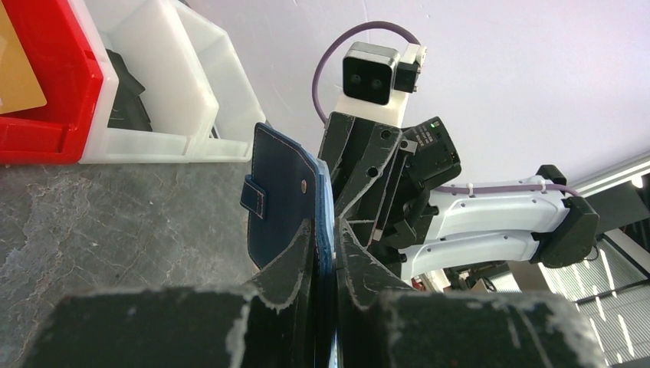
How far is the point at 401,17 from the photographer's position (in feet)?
2.011

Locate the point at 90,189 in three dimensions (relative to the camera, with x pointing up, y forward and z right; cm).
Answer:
(-0.4, 26.8, -19.6)

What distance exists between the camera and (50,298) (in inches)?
8.30

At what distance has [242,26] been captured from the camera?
636 mm

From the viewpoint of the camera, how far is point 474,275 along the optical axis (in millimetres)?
3438

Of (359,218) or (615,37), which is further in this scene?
(615,37)

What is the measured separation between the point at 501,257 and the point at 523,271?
2.379 ft

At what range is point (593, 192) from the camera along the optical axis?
2.419 feet

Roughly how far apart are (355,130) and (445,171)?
0.131 m

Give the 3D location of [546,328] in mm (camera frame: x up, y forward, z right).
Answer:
(-14, 32, 21)

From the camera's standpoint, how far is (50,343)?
1.27 inches

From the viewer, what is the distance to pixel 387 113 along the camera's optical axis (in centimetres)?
27.5

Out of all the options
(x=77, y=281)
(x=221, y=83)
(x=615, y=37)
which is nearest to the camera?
(x=77, y=281)

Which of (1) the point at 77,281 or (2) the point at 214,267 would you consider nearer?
(1) the point at 77,281

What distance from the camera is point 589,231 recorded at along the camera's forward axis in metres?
0.413

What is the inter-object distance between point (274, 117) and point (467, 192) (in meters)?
0.450

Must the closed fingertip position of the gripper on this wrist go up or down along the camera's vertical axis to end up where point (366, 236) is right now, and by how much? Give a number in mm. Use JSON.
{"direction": "down", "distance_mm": 23}

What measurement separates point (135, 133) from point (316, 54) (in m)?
0.454

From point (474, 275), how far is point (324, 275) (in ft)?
12.407

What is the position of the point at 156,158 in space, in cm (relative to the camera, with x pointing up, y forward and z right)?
(2.5, 30.8, -16.2)

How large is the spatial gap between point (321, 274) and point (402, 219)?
0.286 m

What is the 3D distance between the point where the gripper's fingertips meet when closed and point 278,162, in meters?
0.047

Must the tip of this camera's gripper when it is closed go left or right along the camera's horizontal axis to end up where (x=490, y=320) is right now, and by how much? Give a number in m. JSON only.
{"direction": "right", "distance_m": 0.018}

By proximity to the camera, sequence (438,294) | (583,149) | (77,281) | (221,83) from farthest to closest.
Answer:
(583,149) → (221,83) → (77,281) → (438,294)

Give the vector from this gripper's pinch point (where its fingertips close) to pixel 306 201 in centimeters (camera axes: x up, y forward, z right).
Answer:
(1.1, 0.0, -0.9)

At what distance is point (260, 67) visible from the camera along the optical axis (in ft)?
2.194

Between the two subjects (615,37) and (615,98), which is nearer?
(615,37)
